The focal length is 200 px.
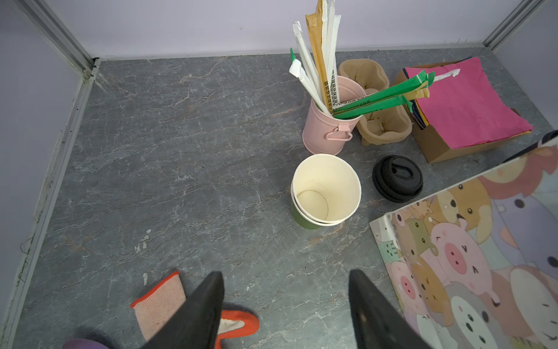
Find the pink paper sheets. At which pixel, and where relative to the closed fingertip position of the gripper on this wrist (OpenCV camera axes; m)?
(465,102), offset (0.409, -0.195, 0.339)

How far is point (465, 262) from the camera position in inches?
7.62

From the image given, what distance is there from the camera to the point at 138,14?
0.44 metres

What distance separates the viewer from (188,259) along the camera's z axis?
321 mm

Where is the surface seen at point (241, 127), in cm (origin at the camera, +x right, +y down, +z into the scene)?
(-8.6, -9.1, 42.9)

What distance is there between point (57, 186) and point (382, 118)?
0.65 m

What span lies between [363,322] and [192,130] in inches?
16.92

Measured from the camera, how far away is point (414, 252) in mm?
268

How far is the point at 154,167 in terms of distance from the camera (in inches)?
14.97

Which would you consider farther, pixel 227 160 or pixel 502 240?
pixel 227 160

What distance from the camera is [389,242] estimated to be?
1.043ft

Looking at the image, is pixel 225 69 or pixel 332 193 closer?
pixel 332 193

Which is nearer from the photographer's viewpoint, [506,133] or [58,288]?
[58,288]

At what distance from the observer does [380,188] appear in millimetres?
384

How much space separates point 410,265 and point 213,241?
0.30m

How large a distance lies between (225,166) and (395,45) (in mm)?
617

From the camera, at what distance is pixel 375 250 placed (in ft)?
1.15

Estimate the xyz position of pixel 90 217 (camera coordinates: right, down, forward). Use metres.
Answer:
(-0.330, 0.074, 0.337)
